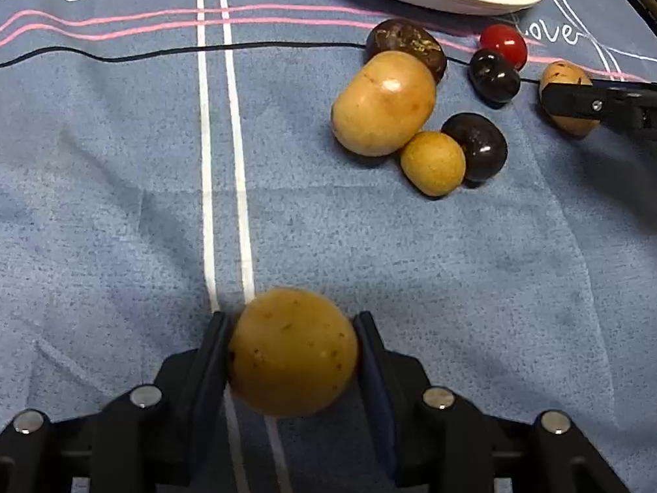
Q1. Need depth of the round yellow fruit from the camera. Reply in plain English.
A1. About 96 mm.

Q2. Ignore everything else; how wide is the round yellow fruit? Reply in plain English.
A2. That'd be about 34 mm.

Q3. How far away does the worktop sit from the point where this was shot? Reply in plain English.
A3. Looks like 137 mm.

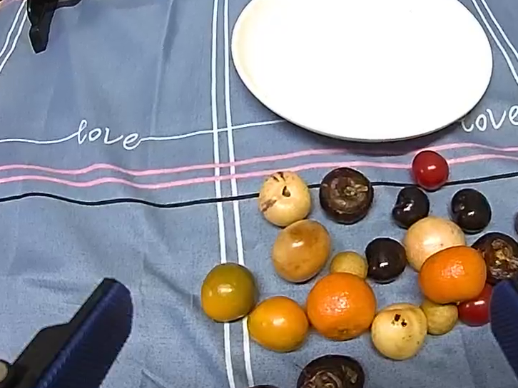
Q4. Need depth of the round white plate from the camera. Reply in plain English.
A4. About 442 mm.

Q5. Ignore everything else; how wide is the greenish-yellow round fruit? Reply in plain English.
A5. That'd be about 39 mm.

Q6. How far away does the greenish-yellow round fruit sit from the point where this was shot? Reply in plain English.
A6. Looks like 279 mm.

